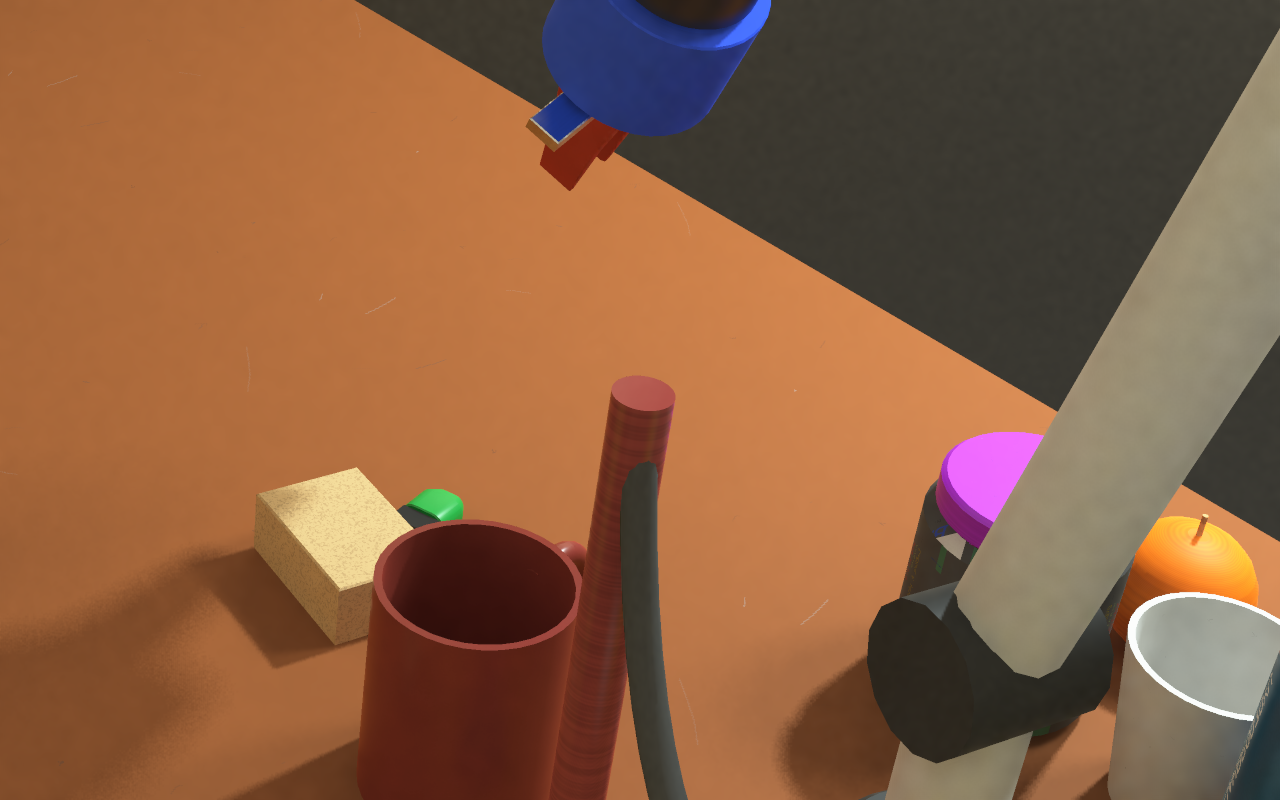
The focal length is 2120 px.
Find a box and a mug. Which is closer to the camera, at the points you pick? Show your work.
Box: pixel (328, 546), depth: about 86.4 cm
Mug: pixel (460, 691), depth: about 73.3 cm
Depths: 73.3 < 86.4
Closer: mug
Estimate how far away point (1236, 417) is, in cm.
283.1
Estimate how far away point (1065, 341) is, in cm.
294.2
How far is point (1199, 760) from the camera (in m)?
0.795
